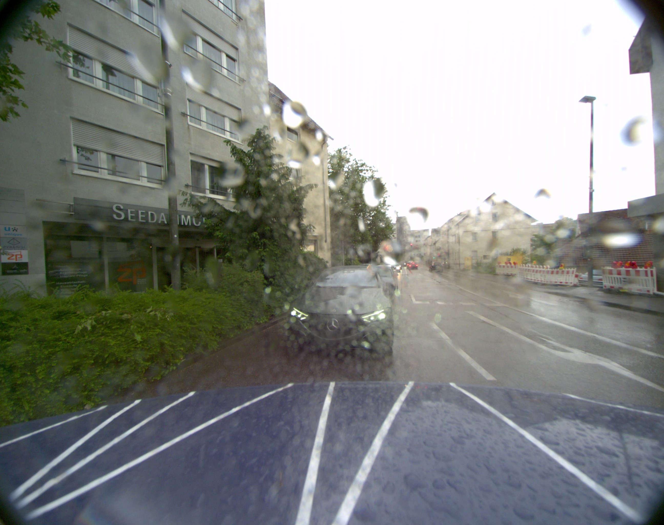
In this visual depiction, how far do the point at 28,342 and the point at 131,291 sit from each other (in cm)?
876

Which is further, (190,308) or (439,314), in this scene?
(439,314)

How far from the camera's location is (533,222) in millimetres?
35045

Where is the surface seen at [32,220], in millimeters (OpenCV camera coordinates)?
(-7741, -1153, 5998)

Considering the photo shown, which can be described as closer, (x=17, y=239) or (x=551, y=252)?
(x=17, y=239)

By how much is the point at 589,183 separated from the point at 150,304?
63.3 ft

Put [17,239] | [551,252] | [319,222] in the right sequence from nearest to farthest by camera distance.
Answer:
1. [17,239]
2. [319,222]
3. [551,252]

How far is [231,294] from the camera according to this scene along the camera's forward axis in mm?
5346

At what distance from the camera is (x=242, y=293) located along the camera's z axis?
538cm

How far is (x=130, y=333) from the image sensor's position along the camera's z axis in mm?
3058

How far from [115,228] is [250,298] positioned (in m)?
5.36

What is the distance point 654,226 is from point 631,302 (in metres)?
3.42

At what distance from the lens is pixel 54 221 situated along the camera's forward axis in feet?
20.6

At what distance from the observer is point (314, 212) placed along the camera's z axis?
17.4m

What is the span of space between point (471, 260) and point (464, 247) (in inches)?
209

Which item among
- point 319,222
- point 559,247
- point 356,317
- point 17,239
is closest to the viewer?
point 356,317

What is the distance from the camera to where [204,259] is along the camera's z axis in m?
16.2

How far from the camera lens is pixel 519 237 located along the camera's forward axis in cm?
3498

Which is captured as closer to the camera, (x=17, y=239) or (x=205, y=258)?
(x=17, y=239)

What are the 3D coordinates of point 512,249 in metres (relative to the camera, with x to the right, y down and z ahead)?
(27.14, -2.29, 35.25)

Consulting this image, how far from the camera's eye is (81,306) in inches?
127

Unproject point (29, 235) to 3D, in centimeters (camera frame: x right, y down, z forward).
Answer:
(-777, -75, 596)

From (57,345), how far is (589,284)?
19485 mm
